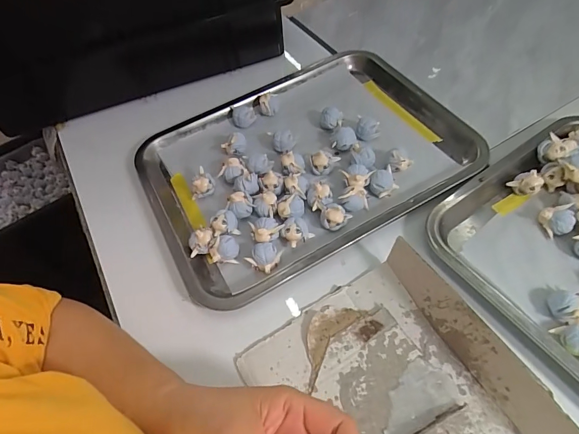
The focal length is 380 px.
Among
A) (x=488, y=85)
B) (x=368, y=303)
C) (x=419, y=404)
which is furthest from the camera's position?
(x=488, y=85)

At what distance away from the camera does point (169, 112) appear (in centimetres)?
57.5

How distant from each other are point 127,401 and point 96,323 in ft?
0.348

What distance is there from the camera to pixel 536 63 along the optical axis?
52.0 cm

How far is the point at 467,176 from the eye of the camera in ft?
1.291

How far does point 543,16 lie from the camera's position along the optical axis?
57.3 centimetres

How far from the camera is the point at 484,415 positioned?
0.284 m

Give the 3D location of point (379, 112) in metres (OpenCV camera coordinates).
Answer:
(0.116, -0.135, 0.483)

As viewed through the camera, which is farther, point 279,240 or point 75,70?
point 75,70

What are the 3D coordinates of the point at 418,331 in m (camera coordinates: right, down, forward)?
(0.112, 0.099, 0.324)

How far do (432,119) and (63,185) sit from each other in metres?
0.827

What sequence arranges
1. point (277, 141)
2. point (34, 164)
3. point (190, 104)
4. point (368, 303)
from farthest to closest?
point (34, 164) > point (190, 104) > point (277, 141) > point (368, 303)

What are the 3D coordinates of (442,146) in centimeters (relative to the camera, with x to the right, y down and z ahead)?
(18.2, -8.4, 44.6)

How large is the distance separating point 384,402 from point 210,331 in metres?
0.159

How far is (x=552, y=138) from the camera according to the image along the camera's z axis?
395mm

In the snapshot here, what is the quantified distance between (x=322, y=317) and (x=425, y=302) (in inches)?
3.53

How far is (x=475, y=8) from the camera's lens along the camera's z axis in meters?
0.606

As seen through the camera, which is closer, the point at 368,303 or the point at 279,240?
the point at 368,303

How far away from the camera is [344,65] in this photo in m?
0.531

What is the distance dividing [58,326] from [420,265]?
311 mm

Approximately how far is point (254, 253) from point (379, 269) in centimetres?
12.1

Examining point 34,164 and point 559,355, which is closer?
point 559,355

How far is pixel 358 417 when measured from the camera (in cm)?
29.1
